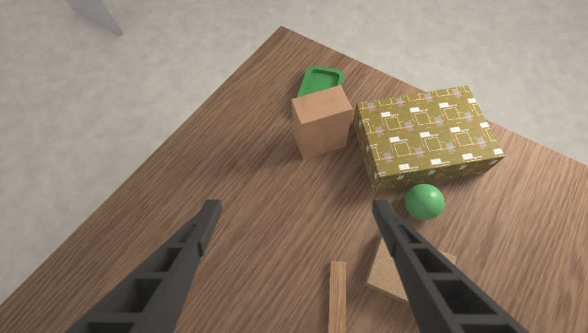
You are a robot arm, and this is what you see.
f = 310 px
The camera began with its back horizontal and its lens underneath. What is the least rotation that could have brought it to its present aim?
26°.
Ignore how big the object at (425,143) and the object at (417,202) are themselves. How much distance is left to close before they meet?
0.5 in.
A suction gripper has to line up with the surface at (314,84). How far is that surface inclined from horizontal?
0°.
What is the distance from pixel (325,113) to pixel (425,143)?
6.7 in.
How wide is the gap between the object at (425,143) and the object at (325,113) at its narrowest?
1.0 in.
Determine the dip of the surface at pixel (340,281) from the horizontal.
0°.
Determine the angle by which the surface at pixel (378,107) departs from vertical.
90°.
